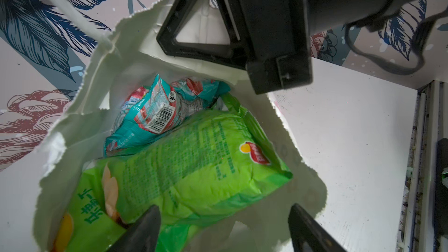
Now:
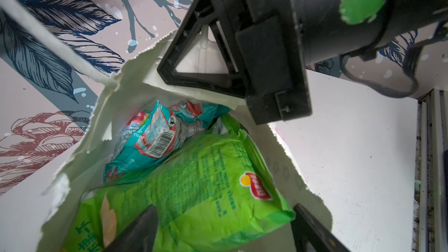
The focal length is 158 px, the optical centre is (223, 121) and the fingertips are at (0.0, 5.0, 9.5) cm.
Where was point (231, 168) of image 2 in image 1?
[231, 138]
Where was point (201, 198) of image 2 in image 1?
[201, 164]
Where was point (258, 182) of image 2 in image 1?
[258, 150]
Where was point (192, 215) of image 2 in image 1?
[192, 179]
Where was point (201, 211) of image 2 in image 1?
[201, 175]
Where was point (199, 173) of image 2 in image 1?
[199, 143]
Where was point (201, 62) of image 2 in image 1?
[202, 31]
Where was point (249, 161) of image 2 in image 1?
[249, 133]
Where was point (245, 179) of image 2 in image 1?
[245, 147]
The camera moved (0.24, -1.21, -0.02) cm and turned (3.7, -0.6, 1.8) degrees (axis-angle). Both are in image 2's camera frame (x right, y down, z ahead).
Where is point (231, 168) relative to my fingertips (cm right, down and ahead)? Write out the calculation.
In image 1: (231, 138)
Lens distortion: small, but non-square pixels can throw off triangulation
Depth ≈ 10.8 cm
Right of the camera ≈ 0.5 cm
Down from the camera ≈ 3.0 cm
From the fingertips = (right, down, depth) - fingertips = (0.5, 3.0, 10.8) - (0.0, 5.0, 9.5) = (0.5, -2.0, 1.3) cm
If I closed now, would that point be between the fingertips? no
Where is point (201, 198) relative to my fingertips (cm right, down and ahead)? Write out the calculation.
In image 1: (201, 164)
Lens distortion: small, but non-square pixels can throw off triangulation
Depth ≈ 9.9 cm
Right of the camera ≈ -1.3 cm
Down from the camera ≈ 4.5 cm
From the fingertips = (right, down, depth) - fingertips = (-1.3, 4.5, 9.9) - (0.0, 5.0, 9.5) = (-1.3, -0.5, 0.4) cm
If I closed now, would that point be between the fingertips? maybe
